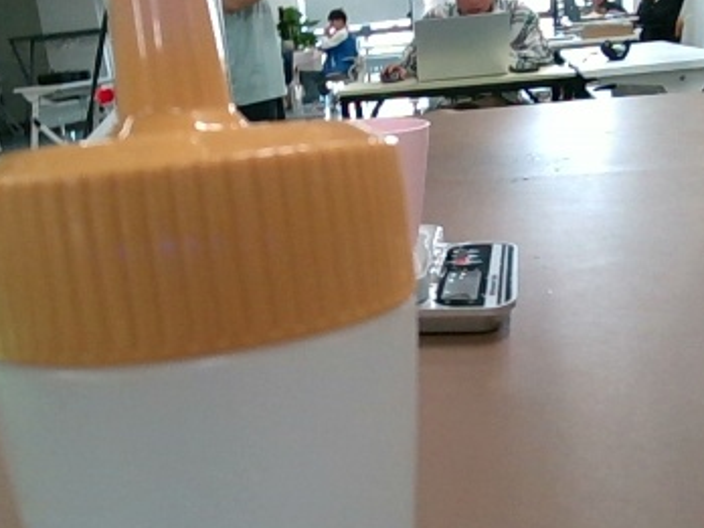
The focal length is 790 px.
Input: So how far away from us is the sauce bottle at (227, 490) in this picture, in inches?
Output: 2.7 in.
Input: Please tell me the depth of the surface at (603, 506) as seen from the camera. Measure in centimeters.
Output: 29.2 cm.
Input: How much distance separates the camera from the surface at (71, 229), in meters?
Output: 0.063 m.
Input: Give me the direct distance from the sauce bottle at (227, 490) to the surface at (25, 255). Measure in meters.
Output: 0.026 m.
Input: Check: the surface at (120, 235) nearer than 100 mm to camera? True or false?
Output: True.
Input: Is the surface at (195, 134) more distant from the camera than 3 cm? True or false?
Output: True.
